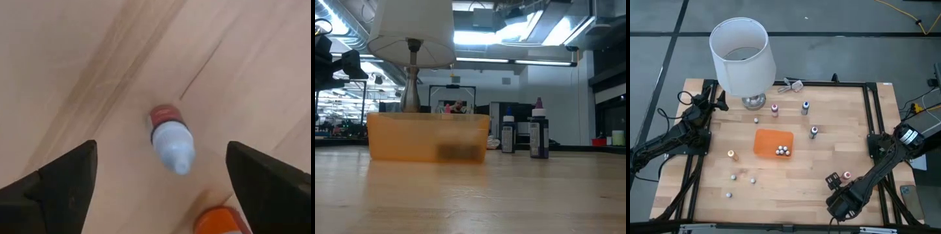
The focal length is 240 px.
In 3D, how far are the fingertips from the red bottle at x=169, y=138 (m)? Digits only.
0.011
